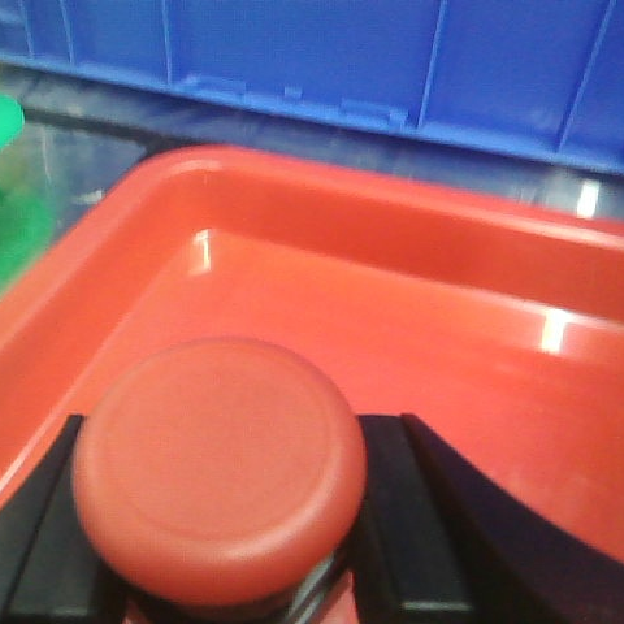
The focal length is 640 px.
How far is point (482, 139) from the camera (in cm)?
31.0
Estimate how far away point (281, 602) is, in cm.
8.2
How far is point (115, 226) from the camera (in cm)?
23.3
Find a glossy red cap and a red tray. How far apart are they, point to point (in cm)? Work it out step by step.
Glossy red cap: at (220, 468), depth ≈ 8.2 cm
Red tray: at (217, 260), depth ≈ 25.9 cm
Offset across the image ≈ 3.6 cm
Depth offset = 25.9 - 8.2 = 17.7 cm
Total distance = sqrt(offset across the image^2 + depth offset^2) = sqrt(3.6^2 + 17.7^2) = 18.1 cm
